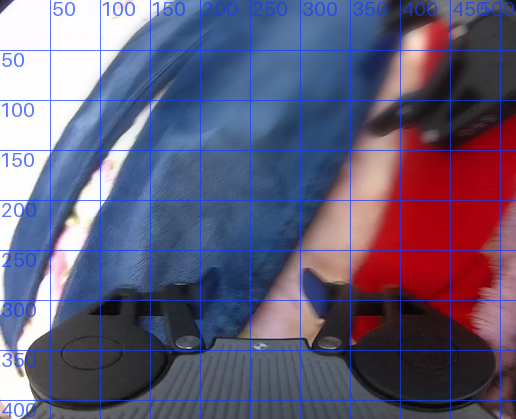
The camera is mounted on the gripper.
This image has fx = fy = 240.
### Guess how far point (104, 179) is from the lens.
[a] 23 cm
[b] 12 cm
a

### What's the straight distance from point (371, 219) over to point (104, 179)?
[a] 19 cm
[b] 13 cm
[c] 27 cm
c

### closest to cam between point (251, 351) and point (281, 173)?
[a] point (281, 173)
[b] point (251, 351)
b

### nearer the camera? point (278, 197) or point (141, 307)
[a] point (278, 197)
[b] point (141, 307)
b

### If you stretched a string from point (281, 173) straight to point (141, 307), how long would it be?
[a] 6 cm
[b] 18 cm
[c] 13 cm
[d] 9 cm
c

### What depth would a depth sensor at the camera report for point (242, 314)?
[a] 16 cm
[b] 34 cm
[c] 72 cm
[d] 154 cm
a

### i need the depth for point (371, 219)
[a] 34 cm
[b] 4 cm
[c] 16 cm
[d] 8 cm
c

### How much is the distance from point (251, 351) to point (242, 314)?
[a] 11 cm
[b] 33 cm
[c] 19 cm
a

